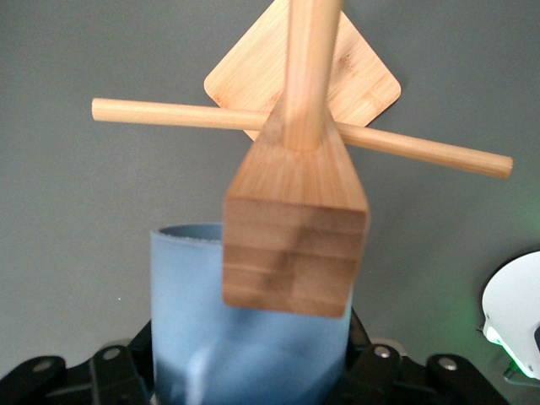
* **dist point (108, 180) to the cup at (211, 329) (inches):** 15.9
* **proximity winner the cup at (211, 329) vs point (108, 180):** cup at (211, 329)
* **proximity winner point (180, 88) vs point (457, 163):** point (457, 163)
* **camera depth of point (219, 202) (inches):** 17.1
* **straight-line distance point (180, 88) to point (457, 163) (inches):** 12.6
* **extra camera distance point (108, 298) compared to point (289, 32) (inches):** 17.4
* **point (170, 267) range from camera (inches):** 3.7
